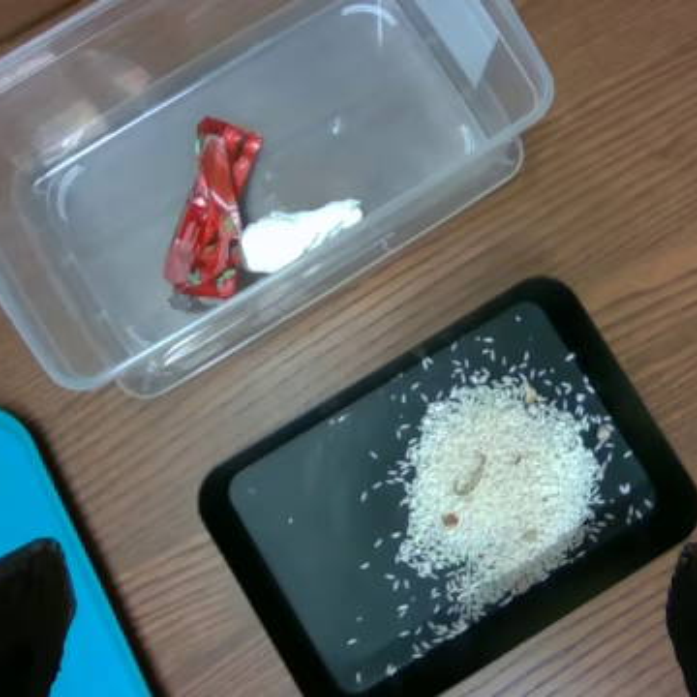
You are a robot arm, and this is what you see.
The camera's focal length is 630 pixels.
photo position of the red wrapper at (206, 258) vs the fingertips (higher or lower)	Higher
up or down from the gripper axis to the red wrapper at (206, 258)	Down
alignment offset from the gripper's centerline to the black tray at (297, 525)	4.8 cm left / 21.3 cm down
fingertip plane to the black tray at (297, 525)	26.1 cm
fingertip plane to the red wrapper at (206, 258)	31.2 cm
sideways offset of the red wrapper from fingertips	10.3 cm left
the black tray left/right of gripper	Left
